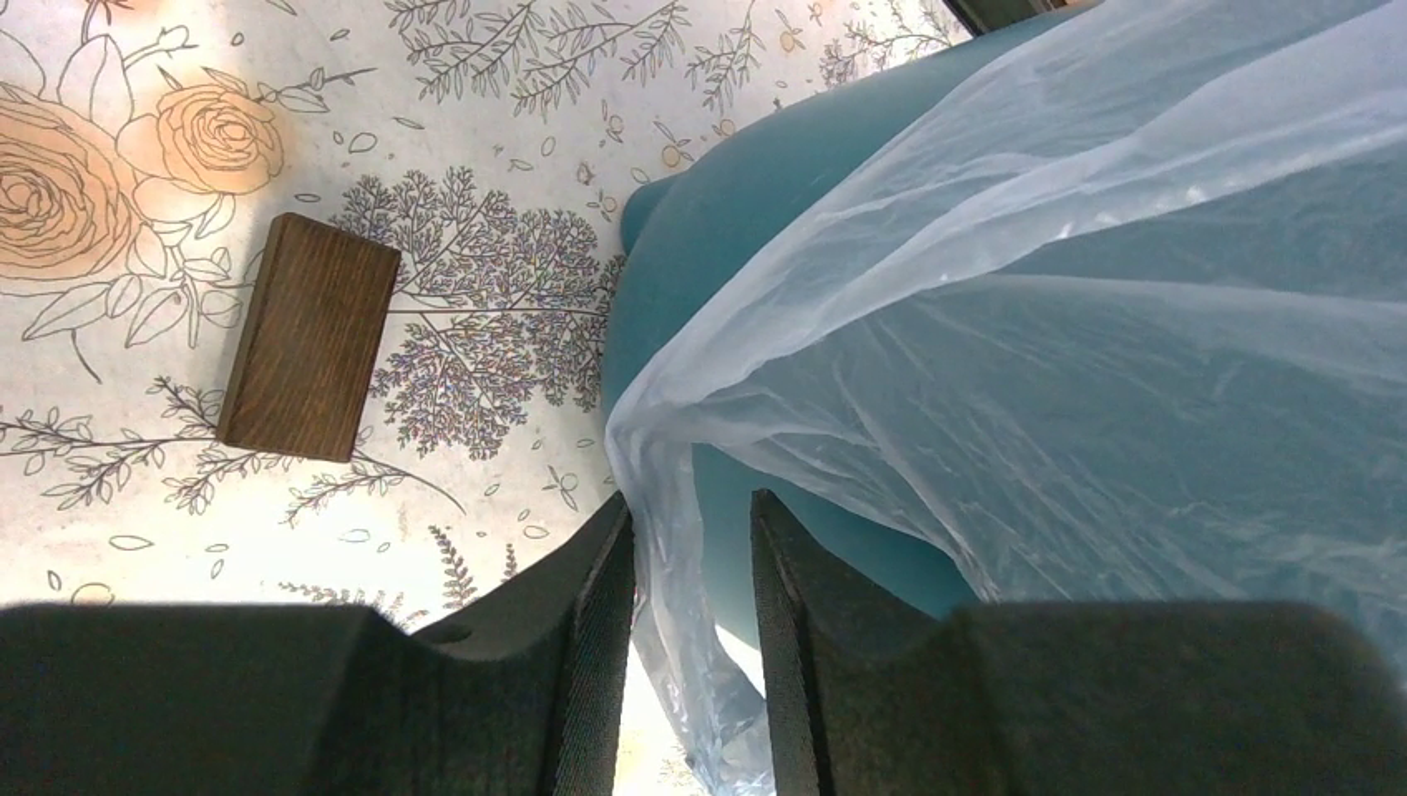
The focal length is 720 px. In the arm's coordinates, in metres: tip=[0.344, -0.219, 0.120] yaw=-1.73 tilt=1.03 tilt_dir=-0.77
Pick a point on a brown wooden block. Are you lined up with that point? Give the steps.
Brown wooden block: at (309, 337)
Where the gripper would land if lowered straight down: (678, 491)
Error right in the picture ≈ -0.048 m
Error up in the picture ≈ 0.033 m
Picture right, in the arm's axes = (cos(yaw), sin(yaw)) = (cos(-1.73), sin(-1.73)) = (-0.159, -0.987)
Picture up, in the arm's axes = (-sin(yaw), cos(yaw)) = (0.987, -0.159)
Move = error right × picture right + error up × picture up = -0.048 × (-0.159, -0.987) + 0.033 × (0.987, -0.159) = (0.040, 0.042) m
New position = tip + move = (0.344, -0.219) + (0.040, 0.042) = (0.384, -0.177) m
Distance to move = √(0.040² + 0.042²) = 0.058 m
Lined up (within 0.02 m)? 0.058 ≥ 0.02, so no
